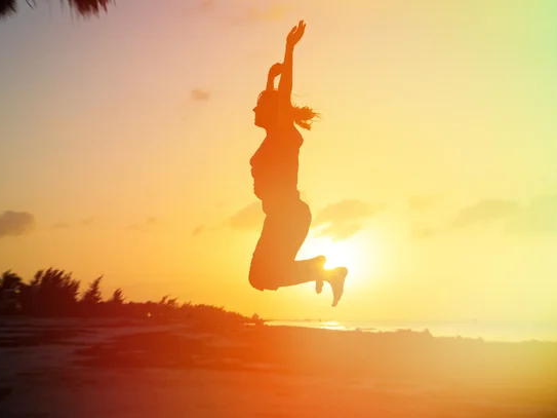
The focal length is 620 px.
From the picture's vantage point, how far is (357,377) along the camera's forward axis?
26.3ft

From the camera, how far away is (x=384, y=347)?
917 centimetres

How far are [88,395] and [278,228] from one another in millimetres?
3695

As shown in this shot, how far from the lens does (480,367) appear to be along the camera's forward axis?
341 inches

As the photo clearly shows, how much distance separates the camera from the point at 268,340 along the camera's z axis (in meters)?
9.12

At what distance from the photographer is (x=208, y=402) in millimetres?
6909

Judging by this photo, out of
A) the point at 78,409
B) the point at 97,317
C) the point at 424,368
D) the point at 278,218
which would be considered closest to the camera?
the point at 278,218

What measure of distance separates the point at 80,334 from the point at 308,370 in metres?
3.42

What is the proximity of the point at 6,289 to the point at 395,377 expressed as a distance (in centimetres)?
648

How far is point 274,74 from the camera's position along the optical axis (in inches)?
192

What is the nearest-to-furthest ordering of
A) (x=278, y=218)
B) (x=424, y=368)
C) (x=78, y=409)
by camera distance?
(x=278, y=218), (x=78, y=409), (x=424, y=368)

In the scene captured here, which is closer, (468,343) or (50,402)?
(50,402)

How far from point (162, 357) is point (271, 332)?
1883mm

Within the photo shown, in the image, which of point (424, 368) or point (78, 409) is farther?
point (424, 368)

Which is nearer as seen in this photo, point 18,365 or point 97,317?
point 18,365

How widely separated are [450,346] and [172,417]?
4.71m

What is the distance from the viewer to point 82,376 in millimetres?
7405

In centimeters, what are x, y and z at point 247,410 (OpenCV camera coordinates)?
(-34, 220, 676)

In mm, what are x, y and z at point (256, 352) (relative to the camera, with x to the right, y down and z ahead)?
(-304, 2025, 8715)

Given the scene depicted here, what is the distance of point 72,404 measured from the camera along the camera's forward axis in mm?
6681

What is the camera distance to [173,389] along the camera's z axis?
725cm

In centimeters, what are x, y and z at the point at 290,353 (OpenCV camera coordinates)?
(17, 204, 872)

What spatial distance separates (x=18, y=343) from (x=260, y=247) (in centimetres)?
534
